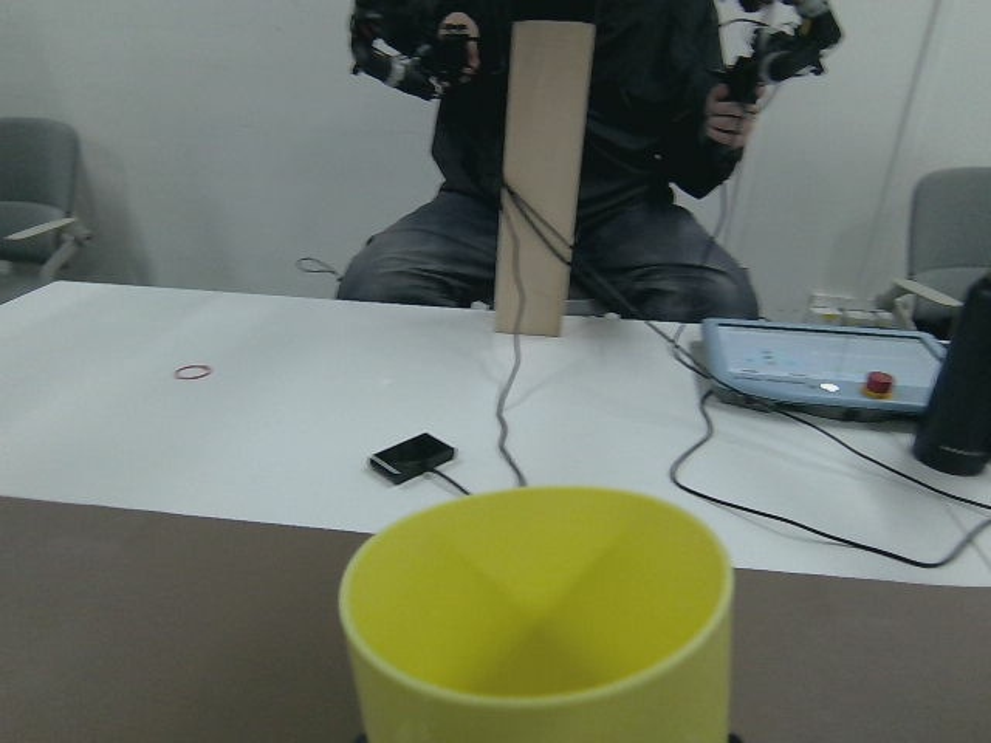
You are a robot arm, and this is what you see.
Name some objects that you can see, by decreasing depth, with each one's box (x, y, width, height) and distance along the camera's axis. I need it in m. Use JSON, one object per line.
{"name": "red rubber band", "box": [173, 364, 39, 17], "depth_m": 0.871}
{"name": "wooden board", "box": [496, 20, 99, 316], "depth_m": 0.837}
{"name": "small black device", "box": [369, 432, 86, 52], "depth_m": 0.701}
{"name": "black bottle", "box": [914, 274, 77, 201], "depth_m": 0.694}

